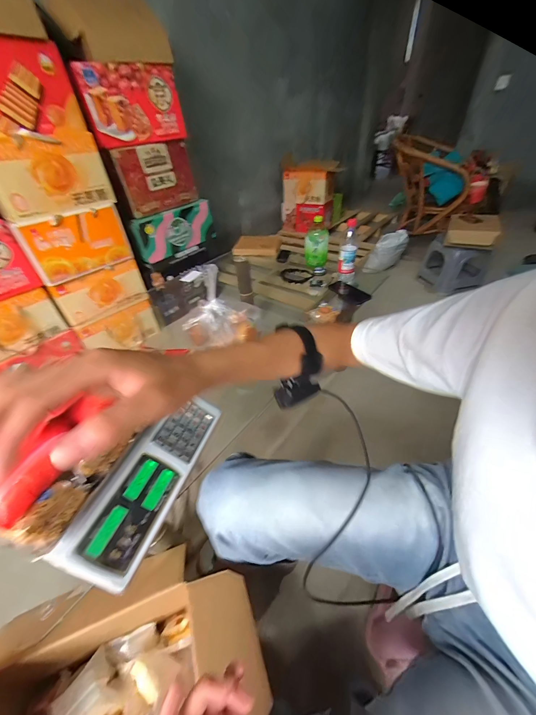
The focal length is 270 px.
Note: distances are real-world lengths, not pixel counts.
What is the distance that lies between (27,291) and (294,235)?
7.368 feet

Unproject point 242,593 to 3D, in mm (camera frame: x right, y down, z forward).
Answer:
(-55, 518, 590)

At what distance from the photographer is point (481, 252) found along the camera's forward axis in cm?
190.5

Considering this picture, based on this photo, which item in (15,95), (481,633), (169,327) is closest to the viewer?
(481,633)

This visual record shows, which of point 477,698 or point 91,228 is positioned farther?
point 91,228

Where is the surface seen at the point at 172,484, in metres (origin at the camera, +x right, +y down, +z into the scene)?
(-0.175, 0.233, 0.493)

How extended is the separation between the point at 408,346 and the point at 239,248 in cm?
123.0

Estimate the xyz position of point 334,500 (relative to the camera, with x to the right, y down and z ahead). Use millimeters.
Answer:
(97, 210, 393)

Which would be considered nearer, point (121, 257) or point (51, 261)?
point (51, 261)

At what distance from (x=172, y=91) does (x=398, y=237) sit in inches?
65.49

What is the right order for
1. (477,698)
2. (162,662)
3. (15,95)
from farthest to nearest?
(15,95) > (162,662) > (477,698)

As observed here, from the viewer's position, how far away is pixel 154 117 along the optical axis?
126.4cm

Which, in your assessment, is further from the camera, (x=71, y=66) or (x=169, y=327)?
(x=169, y=327)

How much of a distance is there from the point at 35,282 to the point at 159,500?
1192 mm

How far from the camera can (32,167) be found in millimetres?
985

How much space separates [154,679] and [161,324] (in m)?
1.502

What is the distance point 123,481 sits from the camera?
0.452 meters

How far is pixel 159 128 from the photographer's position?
127.2 centimetres

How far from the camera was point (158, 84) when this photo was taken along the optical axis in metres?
1.213

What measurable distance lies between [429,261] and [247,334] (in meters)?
1.957

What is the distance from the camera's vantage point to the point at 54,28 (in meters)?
0.995

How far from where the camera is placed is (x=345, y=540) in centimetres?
39.2

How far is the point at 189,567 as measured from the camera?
2.586 feet
